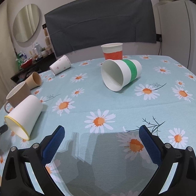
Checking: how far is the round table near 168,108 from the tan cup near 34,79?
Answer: about 48.6cm
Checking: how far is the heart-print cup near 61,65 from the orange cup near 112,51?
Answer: about 25.1cm
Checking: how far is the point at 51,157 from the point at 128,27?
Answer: about 104.1cm
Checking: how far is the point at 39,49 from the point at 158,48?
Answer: about 140.3cm
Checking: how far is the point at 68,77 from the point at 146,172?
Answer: about 36.7cm
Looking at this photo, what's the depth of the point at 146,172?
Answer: about 7.8cm
